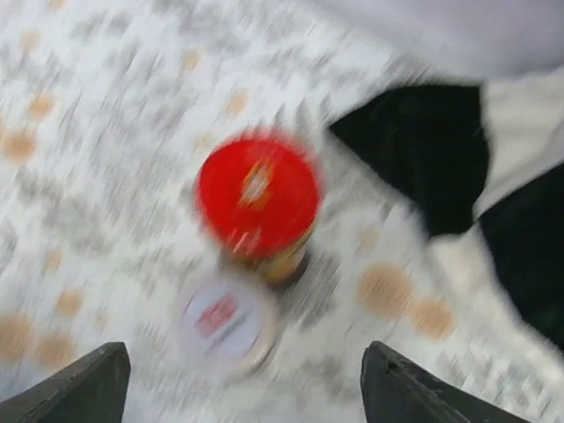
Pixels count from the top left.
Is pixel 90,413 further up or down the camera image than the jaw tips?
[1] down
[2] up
[1]
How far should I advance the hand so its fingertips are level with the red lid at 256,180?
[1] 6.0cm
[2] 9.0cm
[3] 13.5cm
[3]
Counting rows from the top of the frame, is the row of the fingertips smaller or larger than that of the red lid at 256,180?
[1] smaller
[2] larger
[2]
